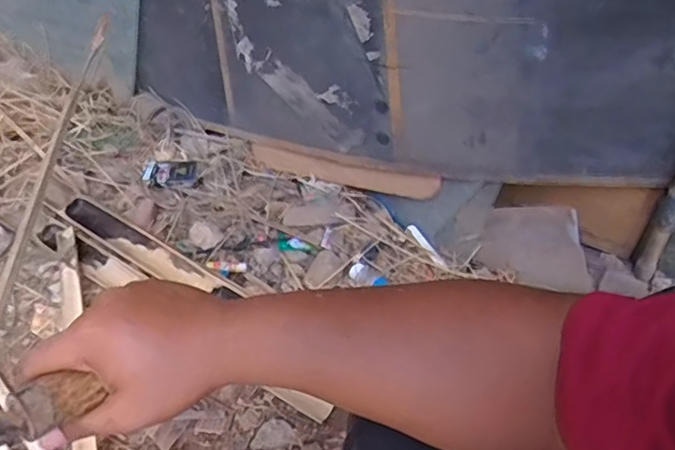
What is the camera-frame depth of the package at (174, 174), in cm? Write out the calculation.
Opposite edges: (142, 174), (200, 174)
Physical size across the line of sight ≈ 11.8 cm
Apparent size = 200 − 142 = 58 px
Focal length ≈ 560 px
Distance from the camera = focal length × physical size / apparent size = 560 × 11.8 / 58 = 113.9 cm
